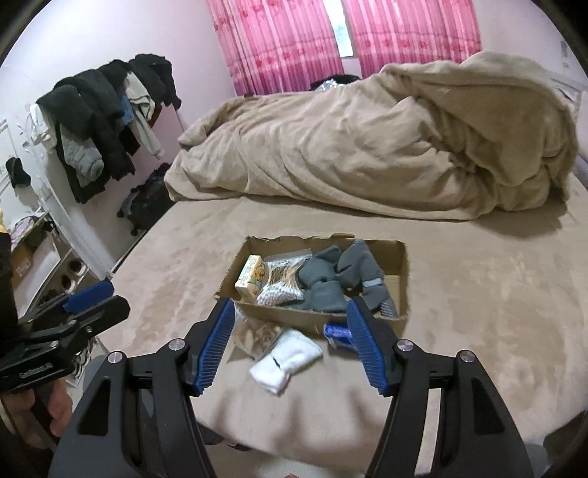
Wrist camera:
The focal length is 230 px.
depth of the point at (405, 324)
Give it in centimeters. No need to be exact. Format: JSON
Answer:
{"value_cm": 22}
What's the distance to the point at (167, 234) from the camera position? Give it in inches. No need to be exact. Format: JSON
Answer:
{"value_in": 23}
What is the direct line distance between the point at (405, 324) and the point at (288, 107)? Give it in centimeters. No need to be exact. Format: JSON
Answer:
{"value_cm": 66}
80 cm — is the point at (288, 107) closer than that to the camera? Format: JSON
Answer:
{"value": true}
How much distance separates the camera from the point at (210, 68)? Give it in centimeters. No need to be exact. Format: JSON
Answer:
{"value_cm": 198}
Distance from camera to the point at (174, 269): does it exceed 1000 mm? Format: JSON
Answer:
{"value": false}
